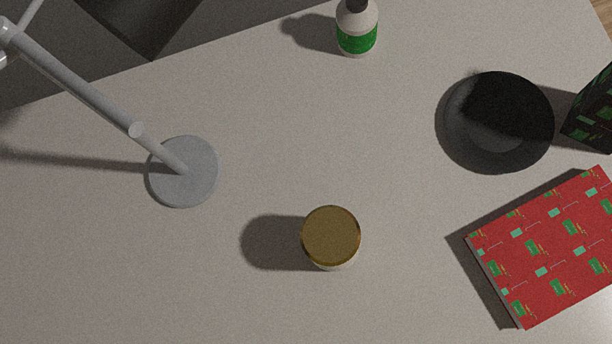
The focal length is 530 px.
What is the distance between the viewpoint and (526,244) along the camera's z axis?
68.6cm

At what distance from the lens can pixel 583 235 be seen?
683mm

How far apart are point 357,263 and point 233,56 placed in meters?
0.37

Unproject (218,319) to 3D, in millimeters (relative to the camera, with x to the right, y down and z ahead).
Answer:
(-120, 202, 732)

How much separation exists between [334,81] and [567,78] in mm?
336

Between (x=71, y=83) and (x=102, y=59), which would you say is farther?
(x=102, y=59)

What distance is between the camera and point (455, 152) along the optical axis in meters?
0.76

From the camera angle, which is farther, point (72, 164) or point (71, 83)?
point (72, 164)

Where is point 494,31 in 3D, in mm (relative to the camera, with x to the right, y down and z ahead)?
(280, -209, 796)

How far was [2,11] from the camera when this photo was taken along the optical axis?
107.4 cm

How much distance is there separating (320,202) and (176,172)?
212 mm

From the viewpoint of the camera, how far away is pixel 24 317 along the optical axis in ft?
2.48

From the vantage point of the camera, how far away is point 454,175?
0.75 m

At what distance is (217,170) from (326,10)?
0.30m

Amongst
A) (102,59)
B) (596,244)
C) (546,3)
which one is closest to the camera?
(596,244)

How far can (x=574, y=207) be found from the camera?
0.69 meters

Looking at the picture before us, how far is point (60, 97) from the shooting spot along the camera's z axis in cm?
83.5
